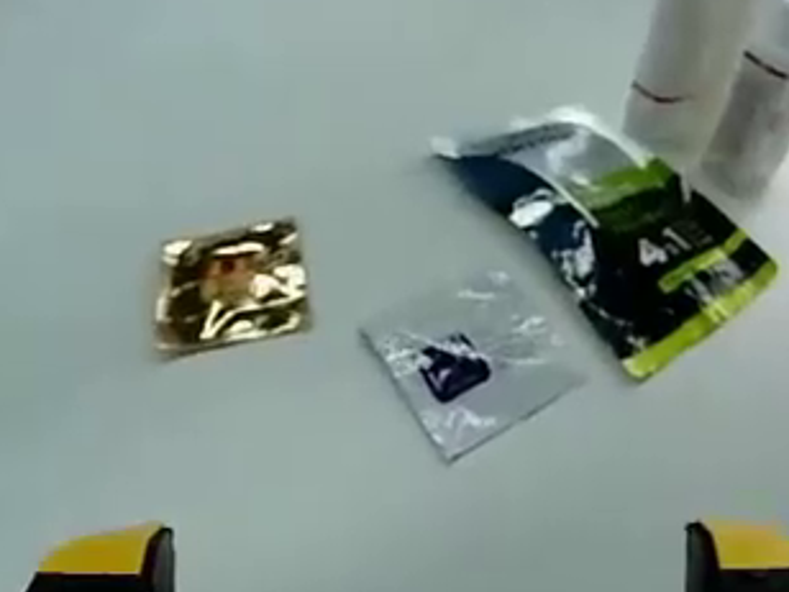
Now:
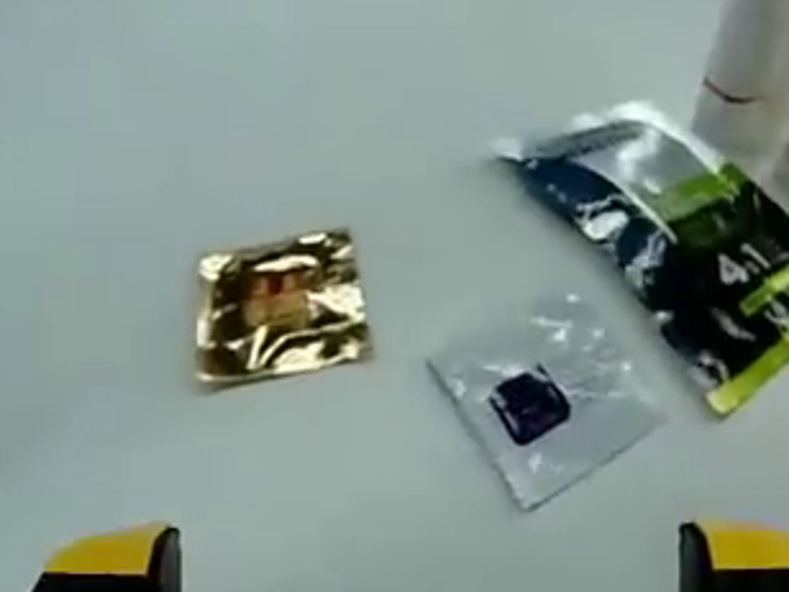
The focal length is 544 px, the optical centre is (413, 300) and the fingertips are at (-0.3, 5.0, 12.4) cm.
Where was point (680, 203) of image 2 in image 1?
[605, 194]
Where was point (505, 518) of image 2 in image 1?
[430, 469]
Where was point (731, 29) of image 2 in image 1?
[657, 33]
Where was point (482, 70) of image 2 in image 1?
[427, 79]
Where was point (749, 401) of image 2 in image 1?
[666, 367]
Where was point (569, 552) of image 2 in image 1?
[490, 499]
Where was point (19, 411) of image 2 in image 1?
out of view
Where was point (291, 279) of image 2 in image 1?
[242, 261]
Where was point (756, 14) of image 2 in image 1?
[681, 17]
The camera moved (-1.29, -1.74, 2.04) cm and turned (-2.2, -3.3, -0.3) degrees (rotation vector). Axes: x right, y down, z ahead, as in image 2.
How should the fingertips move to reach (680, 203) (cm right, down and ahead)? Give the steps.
Match in image 1: (605, 194)
Lens distortion: too large to triangulate
Estimated depth ≈ 22.7 cm
Right of the camera ≈ 12.3 cm
Down from the camera ≈ -4.5 cm
From the fingertips = (right, down, depth) − fingertips = (12.3, -4.5, 22.7) − (-0.3, 5.0, 12.4) = (12.6, -9.5, 10.3) cm
Would the fingertips close on that exact spot? no
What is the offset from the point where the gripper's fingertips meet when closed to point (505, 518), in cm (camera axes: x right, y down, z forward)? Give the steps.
Match in image 1: (430, 469)
Lens distortion: too large to triangulate
Estimated depth ≈ 15.3 cm
Right of the camera ≈ 2.8 cm
Down from the camera ≈ 6.6 cm
From the fingertips = (right, down, depth) − fingertips = (2.8, 6.6, 15.3) − (-0.3, 5.0, 12.4) = (3.1, 1.6, 2.9) cm
Would the fingertips close on that exact spot? no
